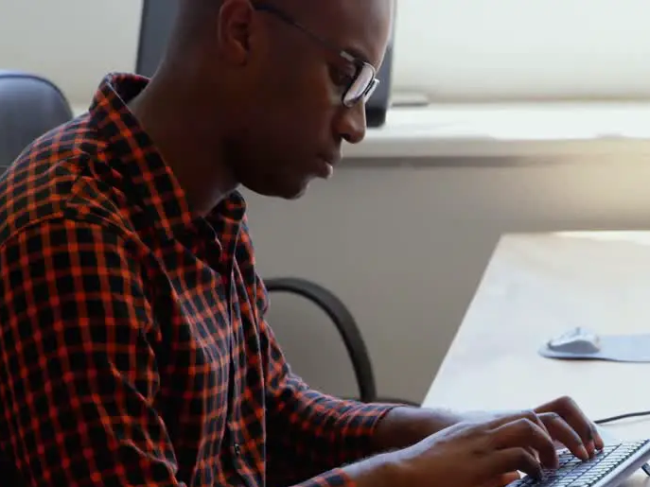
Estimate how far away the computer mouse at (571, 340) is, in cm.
404.7
